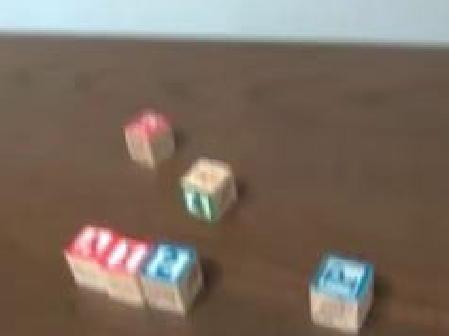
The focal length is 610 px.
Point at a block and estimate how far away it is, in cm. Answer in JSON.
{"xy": [340, 287], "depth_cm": 35.9}
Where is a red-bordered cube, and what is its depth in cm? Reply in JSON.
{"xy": [93, 244], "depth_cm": 42.4}
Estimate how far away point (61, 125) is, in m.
0.613
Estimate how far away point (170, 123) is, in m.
0.580
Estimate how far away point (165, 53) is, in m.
0.692
